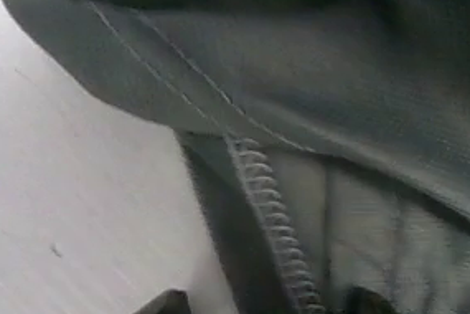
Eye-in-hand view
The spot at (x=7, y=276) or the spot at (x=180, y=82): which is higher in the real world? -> The spot at (x=180, y=82)
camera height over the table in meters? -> ~0.145m
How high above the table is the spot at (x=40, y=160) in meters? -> ~0.000m
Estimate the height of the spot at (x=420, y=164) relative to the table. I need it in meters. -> ~0.019m
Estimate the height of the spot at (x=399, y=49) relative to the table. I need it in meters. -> ~0.018m
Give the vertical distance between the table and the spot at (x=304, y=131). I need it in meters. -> ~0.019m
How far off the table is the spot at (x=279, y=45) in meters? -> ~0.019m
